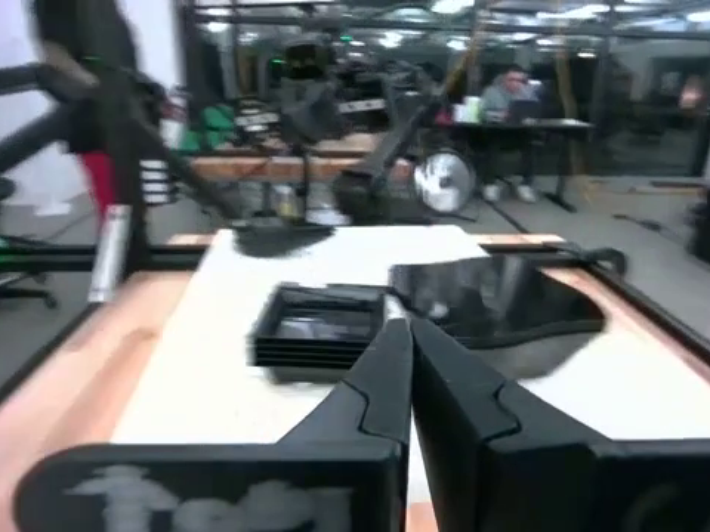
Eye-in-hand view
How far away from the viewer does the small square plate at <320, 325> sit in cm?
Seen from the camera, the small square plate at <320, 325> lies at a depth of 24.4 centimeters.
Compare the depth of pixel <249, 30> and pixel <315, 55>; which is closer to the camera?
Of pixel <249, 30> and pixel <315, 55>, the camera is closer to pixel <315, 55>.
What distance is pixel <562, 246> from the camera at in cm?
From where the picture was taken, pixel <562, 246> is about 82.5 centimeters away.
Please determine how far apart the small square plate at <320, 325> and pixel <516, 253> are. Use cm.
Pixel <516, 253> lies at a distance from the small square plate at <320, 325> of about 63.7 centimeters.
